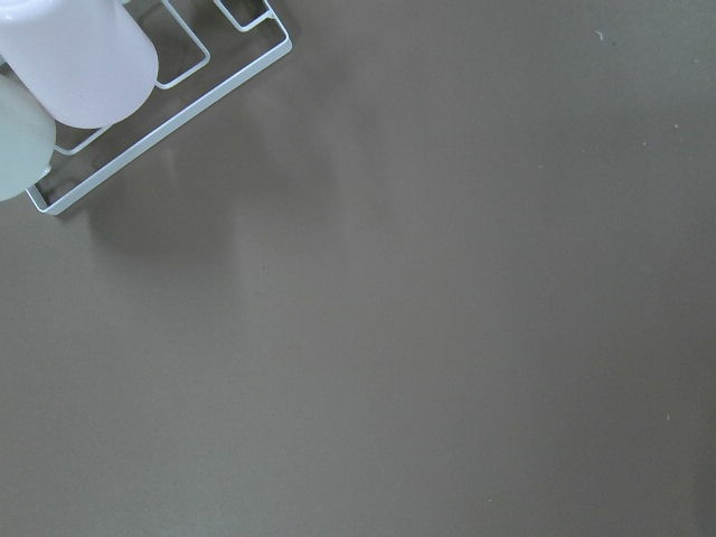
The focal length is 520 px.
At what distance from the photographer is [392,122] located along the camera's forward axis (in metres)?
0.381

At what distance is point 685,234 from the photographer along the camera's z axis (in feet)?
1.184

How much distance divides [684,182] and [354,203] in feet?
0.761

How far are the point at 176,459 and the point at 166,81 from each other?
282 mm

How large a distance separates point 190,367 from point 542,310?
0.257 metres

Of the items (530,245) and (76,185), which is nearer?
(530,245)

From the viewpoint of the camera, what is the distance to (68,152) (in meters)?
0.387

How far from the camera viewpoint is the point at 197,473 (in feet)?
1.242

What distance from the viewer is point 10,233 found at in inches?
15.74

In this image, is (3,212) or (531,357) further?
(3,212)

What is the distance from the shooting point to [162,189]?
39.2 centimetres

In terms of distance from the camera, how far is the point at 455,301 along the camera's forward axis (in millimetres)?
371

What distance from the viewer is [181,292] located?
387 mm

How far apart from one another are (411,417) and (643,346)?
168mm

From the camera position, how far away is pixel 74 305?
39.3 cm

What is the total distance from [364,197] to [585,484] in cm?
25.3

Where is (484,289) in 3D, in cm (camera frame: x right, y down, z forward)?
(9.0, 1.3, 37.0)

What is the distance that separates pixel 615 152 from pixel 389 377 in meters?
0.226

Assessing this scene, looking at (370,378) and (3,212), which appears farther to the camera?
(3,212)

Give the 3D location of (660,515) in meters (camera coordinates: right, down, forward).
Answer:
(0.206, 0.166, 0.352)

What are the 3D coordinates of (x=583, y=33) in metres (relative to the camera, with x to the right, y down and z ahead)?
(0.162, -0.172, 0.374)
